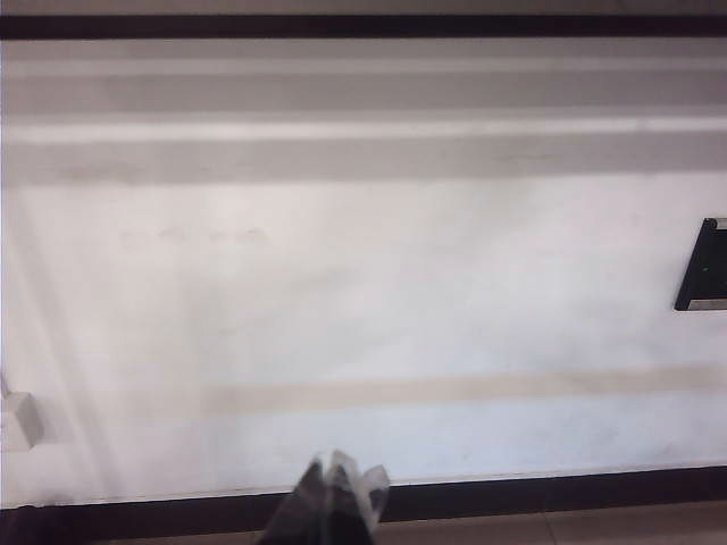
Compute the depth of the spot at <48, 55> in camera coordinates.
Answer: 60.0 cm
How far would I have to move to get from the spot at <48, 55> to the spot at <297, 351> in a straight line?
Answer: 51.1 cm
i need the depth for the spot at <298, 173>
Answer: 68.8 cm
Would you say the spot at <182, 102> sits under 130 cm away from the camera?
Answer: yep
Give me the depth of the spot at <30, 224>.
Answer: 70.2 cm
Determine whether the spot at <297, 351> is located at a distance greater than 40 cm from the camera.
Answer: yep
